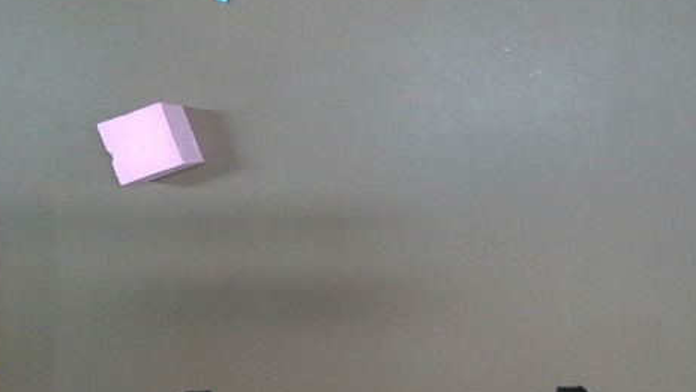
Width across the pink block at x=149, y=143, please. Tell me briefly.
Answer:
It measures about 76 millimeters.
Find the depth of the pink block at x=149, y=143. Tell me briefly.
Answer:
Its depth is about 525 millimeters.
